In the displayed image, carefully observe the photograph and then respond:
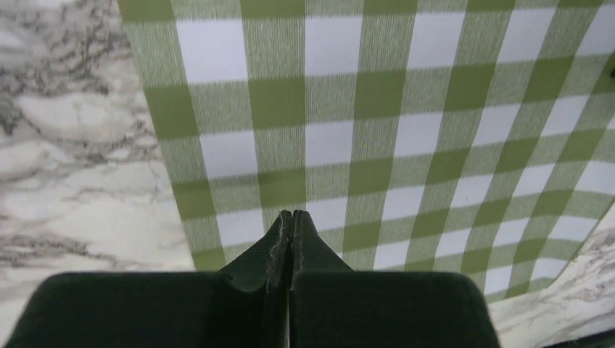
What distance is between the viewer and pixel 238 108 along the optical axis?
0.143 m

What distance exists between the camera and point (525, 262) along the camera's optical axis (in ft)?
0.860

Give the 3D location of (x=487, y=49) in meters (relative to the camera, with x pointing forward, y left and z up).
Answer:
(0.155, -0.088, 0.064)

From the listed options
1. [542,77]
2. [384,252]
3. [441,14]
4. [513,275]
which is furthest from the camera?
[513,275]

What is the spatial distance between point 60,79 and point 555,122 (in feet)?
0.850

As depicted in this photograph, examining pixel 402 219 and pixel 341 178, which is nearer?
pixel 341 178

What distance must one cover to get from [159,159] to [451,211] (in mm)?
184

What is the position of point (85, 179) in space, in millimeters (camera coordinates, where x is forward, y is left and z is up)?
(146, 106, -1)

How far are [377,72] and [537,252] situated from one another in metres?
0.223

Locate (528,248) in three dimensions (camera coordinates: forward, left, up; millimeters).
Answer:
(255, -179, -58)

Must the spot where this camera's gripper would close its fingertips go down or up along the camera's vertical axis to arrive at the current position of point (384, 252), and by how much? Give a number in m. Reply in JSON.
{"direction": "down", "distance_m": 0.034}

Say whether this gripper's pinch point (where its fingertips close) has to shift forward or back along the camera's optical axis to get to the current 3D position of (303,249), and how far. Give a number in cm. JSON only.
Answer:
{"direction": "back", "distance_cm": 5.4}

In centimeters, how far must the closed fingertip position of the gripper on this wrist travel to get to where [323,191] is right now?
3.6

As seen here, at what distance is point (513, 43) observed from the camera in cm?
15.7

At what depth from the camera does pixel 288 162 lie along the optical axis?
0.165 metres

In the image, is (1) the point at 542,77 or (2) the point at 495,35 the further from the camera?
(1) the point at 542,77

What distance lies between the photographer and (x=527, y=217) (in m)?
0.239

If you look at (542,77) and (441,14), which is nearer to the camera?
(441,14)

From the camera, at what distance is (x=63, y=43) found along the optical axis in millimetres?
116

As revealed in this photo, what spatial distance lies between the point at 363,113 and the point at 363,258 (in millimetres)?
109

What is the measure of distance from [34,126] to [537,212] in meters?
0.310

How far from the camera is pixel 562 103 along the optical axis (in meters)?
0.185

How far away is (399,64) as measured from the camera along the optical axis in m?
0.149

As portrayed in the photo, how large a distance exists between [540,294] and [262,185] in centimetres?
33.1

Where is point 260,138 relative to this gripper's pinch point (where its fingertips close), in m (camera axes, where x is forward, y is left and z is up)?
(0.004, 0.017, 0.038)

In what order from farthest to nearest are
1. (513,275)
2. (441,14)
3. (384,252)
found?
1. (513,275)
2. (384,252)
3. (441,14)

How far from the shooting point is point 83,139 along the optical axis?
136 mm
